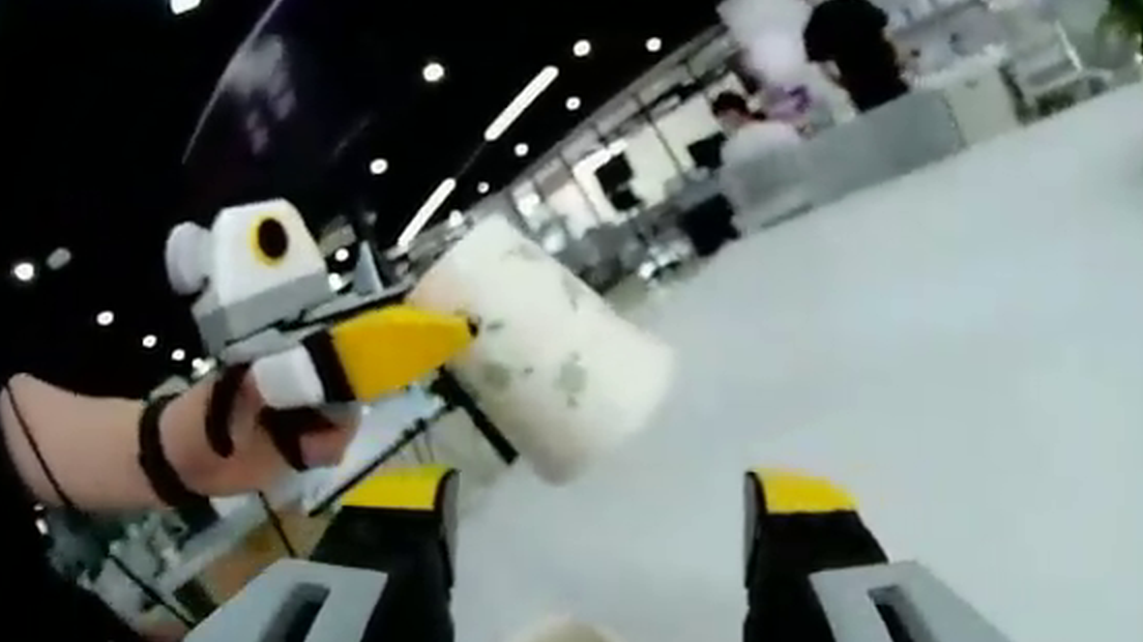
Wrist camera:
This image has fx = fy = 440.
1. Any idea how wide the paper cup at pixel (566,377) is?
5.6cm
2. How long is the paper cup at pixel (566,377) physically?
8.6cm
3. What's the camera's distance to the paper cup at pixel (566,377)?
13.9cm
